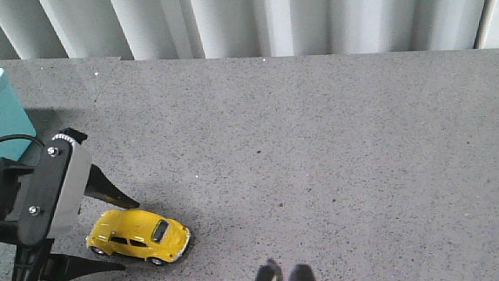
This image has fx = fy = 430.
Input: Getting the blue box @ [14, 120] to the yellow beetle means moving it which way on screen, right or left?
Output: right
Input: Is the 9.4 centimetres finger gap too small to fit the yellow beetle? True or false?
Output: false
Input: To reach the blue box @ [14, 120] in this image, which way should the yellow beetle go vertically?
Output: up
